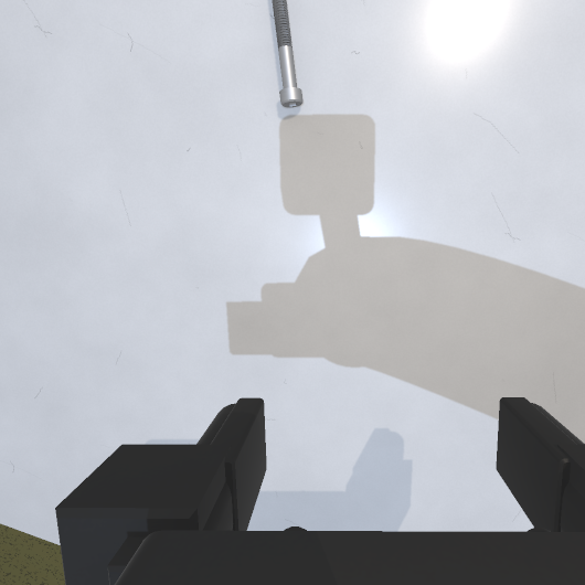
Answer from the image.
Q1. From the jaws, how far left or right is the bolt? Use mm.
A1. 34 mm left

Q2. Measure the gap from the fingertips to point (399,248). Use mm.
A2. About 90 mm

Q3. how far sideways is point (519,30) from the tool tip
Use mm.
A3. 61 mm right

